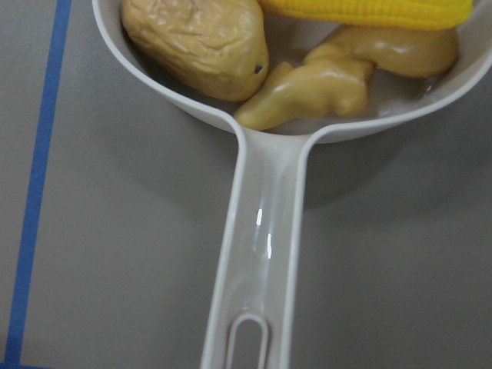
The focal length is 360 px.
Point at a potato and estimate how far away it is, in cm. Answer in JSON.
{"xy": [209, 42], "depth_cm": 17.7}
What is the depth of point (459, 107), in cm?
22.1
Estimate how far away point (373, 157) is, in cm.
22.0
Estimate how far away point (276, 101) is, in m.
0.20
